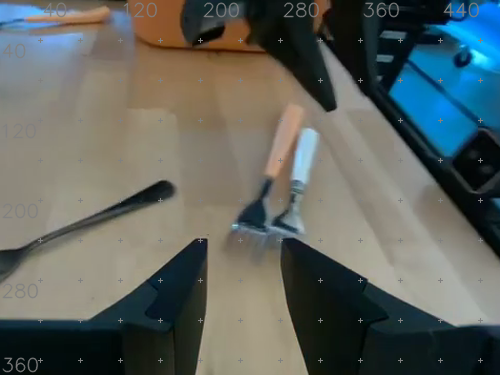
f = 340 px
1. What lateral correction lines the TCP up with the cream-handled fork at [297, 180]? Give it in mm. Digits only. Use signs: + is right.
+60
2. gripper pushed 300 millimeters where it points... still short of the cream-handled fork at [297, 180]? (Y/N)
N
